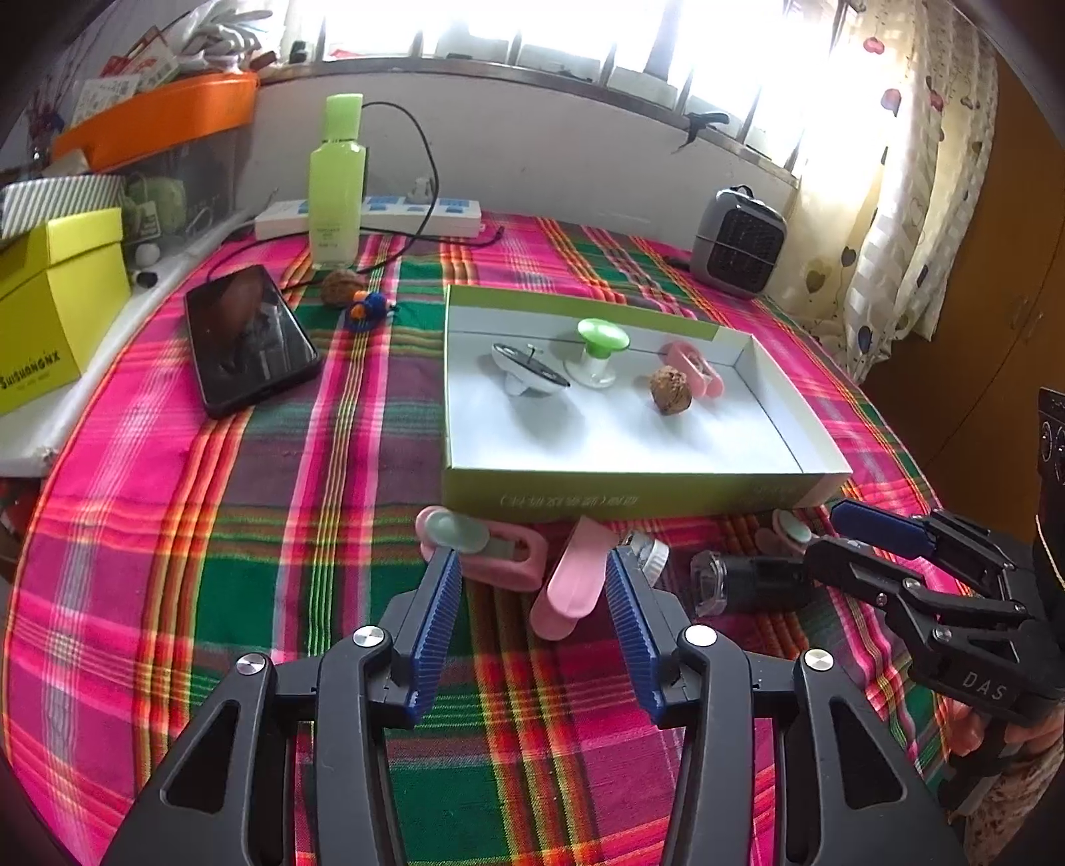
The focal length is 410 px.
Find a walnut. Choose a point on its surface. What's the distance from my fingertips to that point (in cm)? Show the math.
Where the fingertips would meet: at (531, 560), depth ≈ 13.1 cm
Walnut: at (671, 392), depth ≈ 23.0 cm
Forward = object depth - fingertip depth = 23.0 - 13.1 = 9.9 cm
Right of the fingertips ≈ 8.2 cm
Down from the fingertips ≈ -7.0 cm
Straight-line distance = sqrt(forward^2 + right^2 + down^2) = sqrt(9.9^2 + 8.2^2 + (-7.0)^2) = 14.6 cm
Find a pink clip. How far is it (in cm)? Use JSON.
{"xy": [567, 599], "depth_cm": 13.0}
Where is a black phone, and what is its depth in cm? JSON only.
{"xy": [253, 350], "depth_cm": 19.7}
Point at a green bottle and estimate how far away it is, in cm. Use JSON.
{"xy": [338, 164], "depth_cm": 23.2}
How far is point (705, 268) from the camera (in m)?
0.438
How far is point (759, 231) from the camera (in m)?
0.393
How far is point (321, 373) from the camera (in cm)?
21.1
